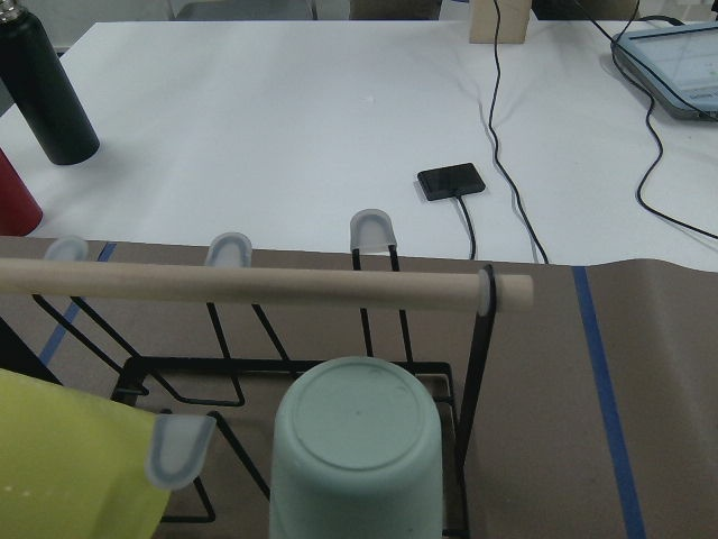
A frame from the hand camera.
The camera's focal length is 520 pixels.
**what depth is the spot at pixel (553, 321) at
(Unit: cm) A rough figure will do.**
Estimated at 39 centimeters.

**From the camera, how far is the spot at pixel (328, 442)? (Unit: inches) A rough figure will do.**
About 7 inches from the camera.

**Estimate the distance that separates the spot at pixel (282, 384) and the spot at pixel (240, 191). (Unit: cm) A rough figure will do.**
Looks like 37 centimeters.

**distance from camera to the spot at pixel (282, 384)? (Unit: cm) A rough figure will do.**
I'd estimate 36 centimeters.

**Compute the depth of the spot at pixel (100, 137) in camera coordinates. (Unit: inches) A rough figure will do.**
That's 30 inches.

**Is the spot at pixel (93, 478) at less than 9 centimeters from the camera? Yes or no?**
No.

